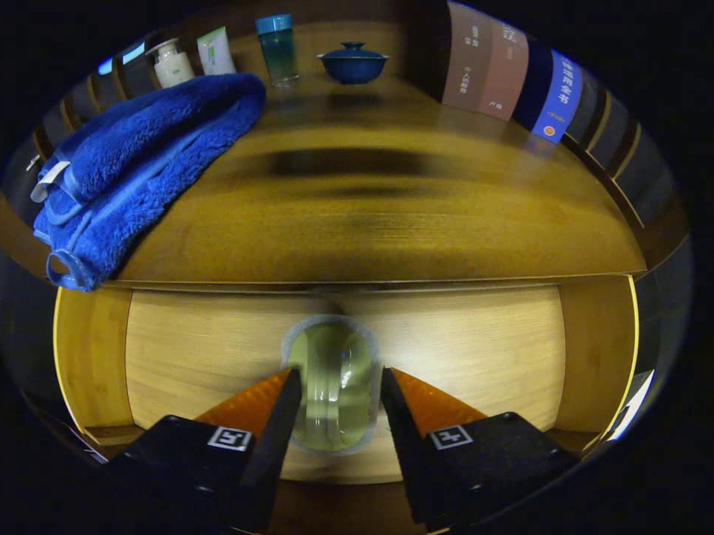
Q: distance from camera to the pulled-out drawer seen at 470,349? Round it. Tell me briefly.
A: Its depth is about 18 cm.
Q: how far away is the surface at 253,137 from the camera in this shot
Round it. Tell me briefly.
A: I'd say 13 cm.
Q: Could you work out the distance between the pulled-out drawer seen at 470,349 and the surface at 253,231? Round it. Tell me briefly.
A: ~19 cm
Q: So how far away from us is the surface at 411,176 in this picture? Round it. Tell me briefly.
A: Approximately 11 cm.
